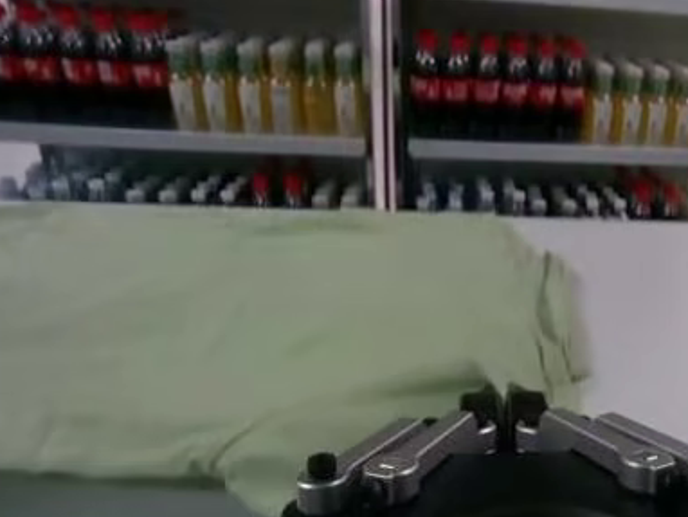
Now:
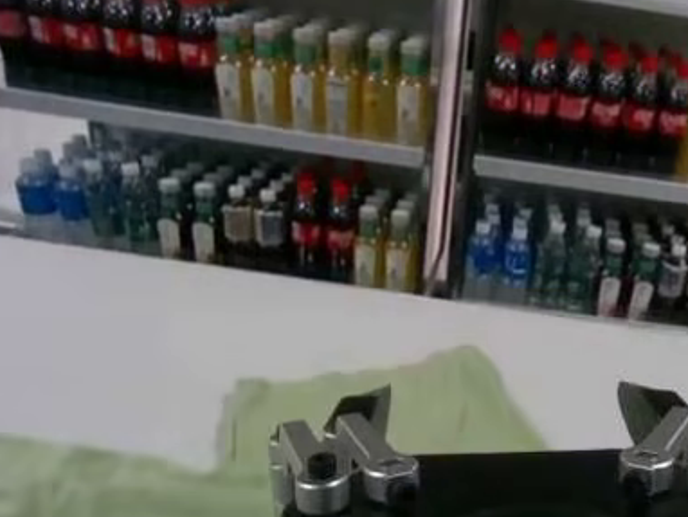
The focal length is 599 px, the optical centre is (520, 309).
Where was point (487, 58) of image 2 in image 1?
[409, 56]
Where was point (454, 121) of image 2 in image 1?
[387, 113]
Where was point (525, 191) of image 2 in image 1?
[456, 171]
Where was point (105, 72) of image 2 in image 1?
[65, 99]
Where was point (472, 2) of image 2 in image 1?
[391, 10]
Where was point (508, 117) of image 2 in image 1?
[433, 105]
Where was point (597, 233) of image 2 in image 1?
[521, 196]
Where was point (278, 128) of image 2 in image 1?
[231, 134]
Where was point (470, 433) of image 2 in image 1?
[436, 270]
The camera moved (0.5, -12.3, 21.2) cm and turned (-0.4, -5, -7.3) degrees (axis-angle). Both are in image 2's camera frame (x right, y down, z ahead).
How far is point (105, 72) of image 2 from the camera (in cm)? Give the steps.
Same point in image 1: (65, 99)
Lens distortion: small
Without the rotation = (65, 99) rotated by (0.4, 5, 7.3) degrees = (169, 56)
Disparity in x = 169 - 105 = 64 px
Pixels from centre = 169 - 520 = -351 px
Depth = (focal length * move right - pixels from centre * move ahead) / disparity = (599 * 0.5 - (-351) * 21.2) / 64 = (299.5 - (-7441.2)) / 64 = 7740.7 / 64 = 120.9 cm
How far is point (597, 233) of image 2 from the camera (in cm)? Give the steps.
Same point in image 1: (521, 196)
Lens distortion: small
Without the rotation = (521, 196) rotated by (0.4, 5, 7.3) degrees = (588, 195)
Disparity in y = 195 - 233 = -38 px
Pixels from centre = 195 - 309 = -114 px
Depth = (focal length * move down - pixels from centre * move ahead) / disparity = (599 * (-12.3) - (-114) * 21.2) / (-38) = (-7367.7 - (-2416.8)) / (-38) = -4950.9 / (-38) = 130.3 cm
